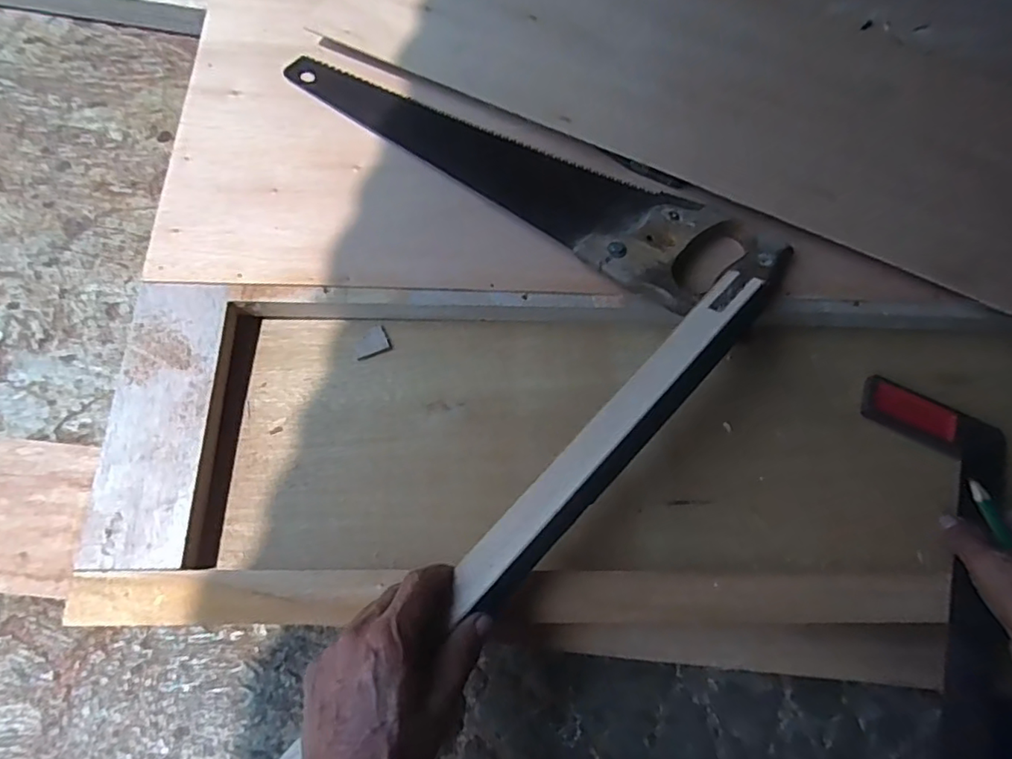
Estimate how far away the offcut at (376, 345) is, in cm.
52.8
